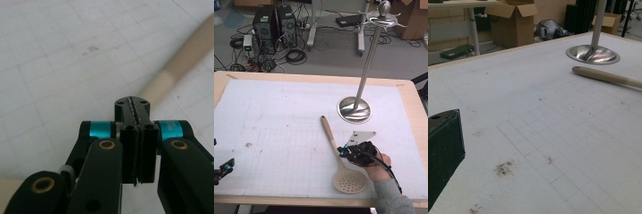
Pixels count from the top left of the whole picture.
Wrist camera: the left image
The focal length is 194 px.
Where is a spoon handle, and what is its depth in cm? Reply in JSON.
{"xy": [184, 54], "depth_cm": 16.9}
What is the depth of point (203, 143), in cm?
13.3
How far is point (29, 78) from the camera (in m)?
0.153
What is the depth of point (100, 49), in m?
0.169
